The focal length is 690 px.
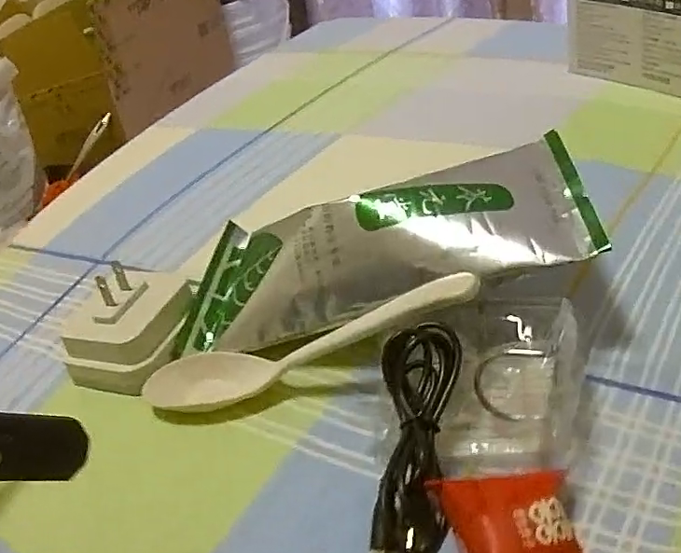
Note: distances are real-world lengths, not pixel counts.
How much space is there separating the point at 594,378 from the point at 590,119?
24.5 cm

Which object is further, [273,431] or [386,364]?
[273,431]

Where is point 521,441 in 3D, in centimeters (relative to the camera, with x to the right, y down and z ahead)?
(6.1, 5.5, 22.6)

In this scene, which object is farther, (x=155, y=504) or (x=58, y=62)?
(x=58, y=62)

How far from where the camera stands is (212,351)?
312 millimetres

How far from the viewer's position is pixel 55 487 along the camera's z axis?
0.275 metres

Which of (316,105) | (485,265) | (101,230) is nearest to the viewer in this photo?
(485,265)

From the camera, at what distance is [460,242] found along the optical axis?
10.25 inches

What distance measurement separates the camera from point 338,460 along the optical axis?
0.251 metres

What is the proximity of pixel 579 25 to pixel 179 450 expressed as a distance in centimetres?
41.0

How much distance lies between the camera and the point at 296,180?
0.446 m

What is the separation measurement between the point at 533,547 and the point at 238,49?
1.436m

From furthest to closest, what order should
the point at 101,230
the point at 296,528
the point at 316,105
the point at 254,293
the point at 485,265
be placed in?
1. the point at 316,105
2. the point at 101,230
3. the point at 254,293
4. the point at 485,265
5. the point at 296,528

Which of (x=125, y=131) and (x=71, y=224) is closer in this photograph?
(x=71, y=224)

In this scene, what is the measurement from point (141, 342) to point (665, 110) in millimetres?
363

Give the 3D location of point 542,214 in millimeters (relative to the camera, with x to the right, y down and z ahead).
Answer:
(76, -25, 262)

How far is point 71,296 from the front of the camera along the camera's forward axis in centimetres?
40.3

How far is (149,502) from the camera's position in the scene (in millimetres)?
255

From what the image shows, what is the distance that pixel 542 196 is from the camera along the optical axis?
270 millimetres

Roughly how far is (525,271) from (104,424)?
19.3cm

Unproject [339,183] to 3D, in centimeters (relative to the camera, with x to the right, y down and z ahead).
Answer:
(-0.2, -5.7, 43.0)

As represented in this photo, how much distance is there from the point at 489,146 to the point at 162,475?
0.281 meters

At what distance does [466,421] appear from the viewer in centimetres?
23.1
